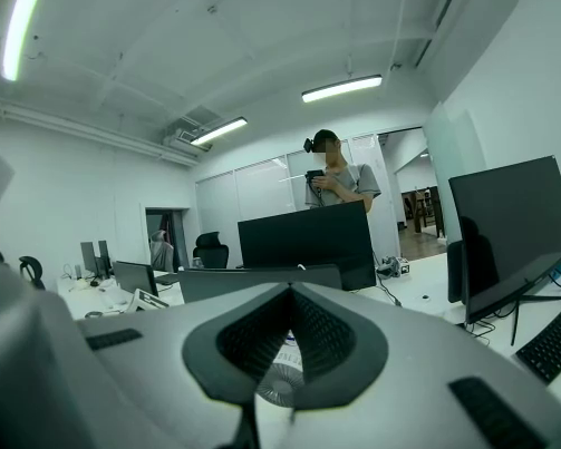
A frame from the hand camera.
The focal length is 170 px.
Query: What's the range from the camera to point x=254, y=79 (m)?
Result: 2.28 m.
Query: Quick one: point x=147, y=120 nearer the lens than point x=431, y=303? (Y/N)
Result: N.
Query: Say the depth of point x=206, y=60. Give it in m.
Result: 1.74 m.
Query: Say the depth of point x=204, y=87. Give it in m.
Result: 2.23 m.
